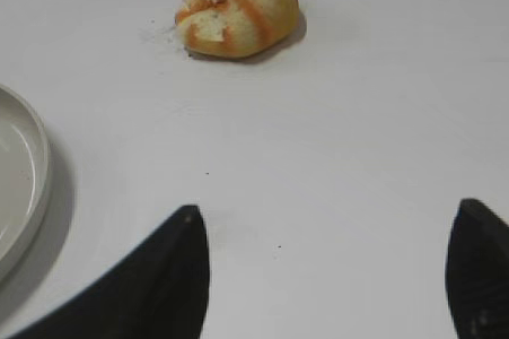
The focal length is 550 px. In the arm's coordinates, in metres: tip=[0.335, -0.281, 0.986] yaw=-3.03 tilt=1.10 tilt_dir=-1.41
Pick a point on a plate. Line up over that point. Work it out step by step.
Plate: pixel (19, 175)
Where the gripper would land: below the image
Gap right in the image ≈ -0.224 m
Gap up in the image ≈ 0.161 m
Image right, in the arm's axes = (cos(yaw), sin(yaw)) = (cos(-3.03), sin(-3.03)) = (-0.994, -0.111)
Image up, in the arm's axes = (-sin(yaw), cos(yaw)) = (0.111, -0.994)
Move = gap right × image right + gap up × image up = -0.224 × (-0.994, -0.111) + 0.161 × (0.111, -0.994) = (0.241, -0.135) m
Goal = tip + move = (0.335, -0.281) + (0.241, -0.135) = (0.576, -0.416) m
Distance to move = √(0.241² + (-0.135)²) = 0.276 m
Lined up to begin with (within 0.02 m)? 0.276 ≥ 0.02, so no
